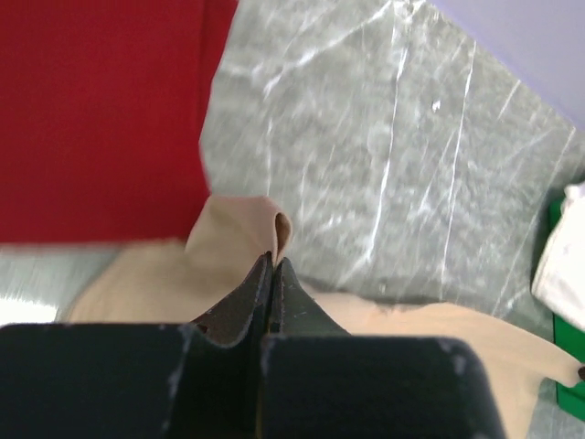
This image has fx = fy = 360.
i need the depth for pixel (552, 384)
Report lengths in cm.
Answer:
approximately 55.7 cm
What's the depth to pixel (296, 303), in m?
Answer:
approximately 0.094 m
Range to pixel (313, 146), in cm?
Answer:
approximately 31.2 cm
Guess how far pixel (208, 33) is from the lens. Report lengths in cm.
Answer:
approximately 24.0 cm
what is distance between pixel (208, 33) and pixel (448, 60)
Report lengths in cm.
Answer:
approximately 26.5 cm
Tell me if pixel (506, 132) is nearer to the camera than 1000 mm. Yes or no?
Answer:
yes
